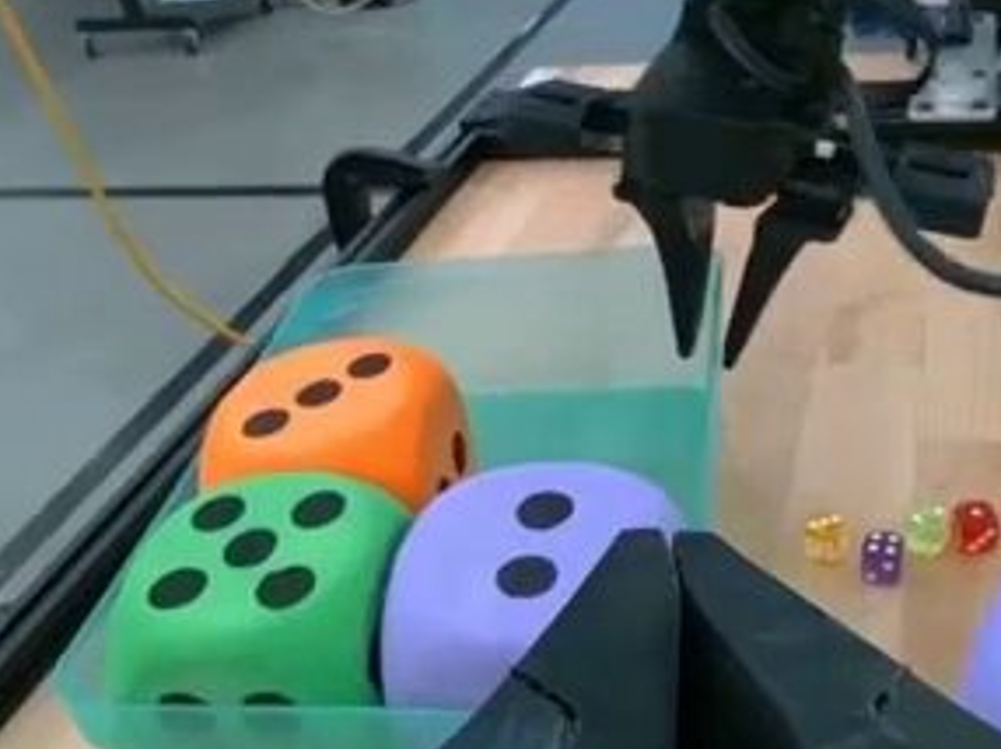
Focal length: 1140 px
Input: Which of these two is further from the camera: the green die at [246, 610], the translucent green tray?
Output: The translucent green tray
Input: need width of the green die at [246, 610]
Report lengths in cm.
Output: 7.5 cm
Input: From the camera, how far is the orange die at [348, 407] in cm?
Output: 38.2 cm
